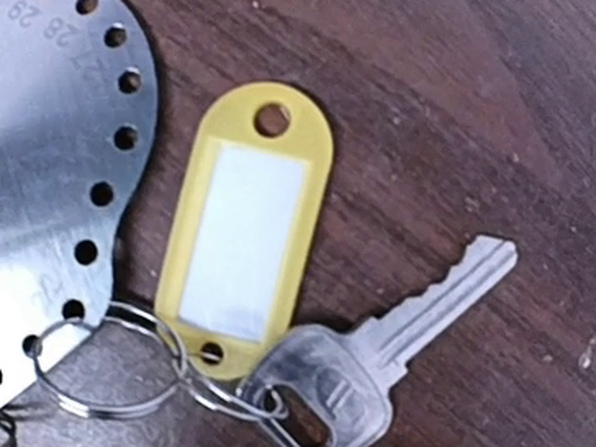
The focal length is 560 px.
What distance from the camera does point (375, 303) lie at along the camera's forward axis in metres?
0.092

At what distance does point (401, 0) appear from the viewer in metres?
0.093

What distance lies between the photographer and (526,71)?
0.308 ft

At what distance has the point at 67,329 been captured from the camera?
3.34 inches

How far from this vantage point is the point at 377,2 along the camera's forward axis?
0.304 ft

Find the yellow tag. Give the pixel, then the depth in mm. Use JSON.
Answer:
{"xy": [243, 234], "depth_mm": 88}

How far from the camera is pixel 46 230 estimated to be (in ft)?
0.282

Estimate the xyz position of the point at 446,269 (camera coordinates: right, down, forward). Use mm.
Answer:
(25, 8, 92)

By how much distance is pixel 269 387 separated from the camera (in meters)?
0.088

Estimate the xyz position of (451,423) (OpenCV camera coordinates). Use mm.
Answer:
(27, 35, 92)

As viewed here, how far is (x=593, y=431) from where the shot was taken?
0.093 metres

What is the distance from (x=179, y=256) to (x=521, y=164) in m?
0.061

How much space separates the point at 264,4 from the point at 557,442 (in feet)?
0.319

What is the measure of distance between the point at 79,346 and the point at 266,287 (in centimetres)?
3.3

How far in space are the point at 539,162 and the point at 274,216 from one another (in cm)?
4.8
